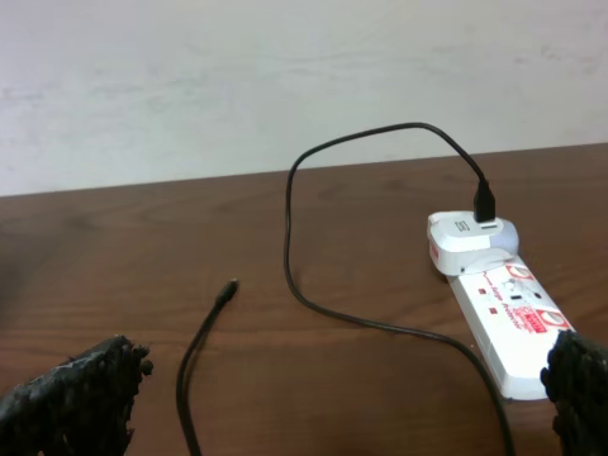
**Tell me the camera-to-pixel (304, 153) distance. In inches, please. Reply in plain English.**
From where the picture was taken, pixel (304, 153) is about 23.6 inches away.

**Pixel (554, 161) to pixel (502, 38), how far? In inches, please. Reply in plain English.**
The straight-line distance between pixel (554, 161) and pixel (502, 38) is 7.1 inches.

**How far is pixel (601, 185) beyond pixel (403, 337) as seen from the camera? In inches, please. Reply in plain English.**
The range offset of pixel (601, 185) beyond pixel (403, 337) is 6.2 inches.

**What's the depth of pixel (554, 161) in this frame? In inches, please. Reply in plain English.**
Pixel (554, 161) is at a depth of 21.4 inches.

